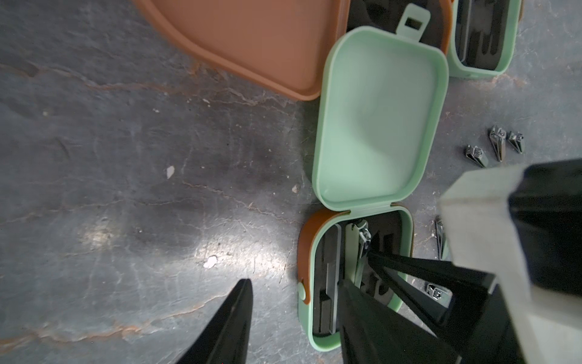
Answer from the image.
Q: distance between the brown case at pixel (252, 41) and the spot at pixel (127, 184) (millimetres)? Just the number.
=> 94
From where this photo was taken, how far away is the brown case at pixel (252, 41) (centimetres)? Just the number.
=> 9.6
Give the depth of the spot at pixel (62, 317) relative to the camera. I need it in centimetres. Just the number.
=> 10.4
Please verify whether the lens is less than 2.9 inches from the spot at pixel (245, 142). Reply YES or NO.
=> NO
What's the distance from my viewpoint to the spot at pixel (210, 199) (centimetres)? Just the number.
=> 12.6
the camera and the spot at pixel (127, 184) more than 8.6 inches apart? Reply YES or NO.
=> NO
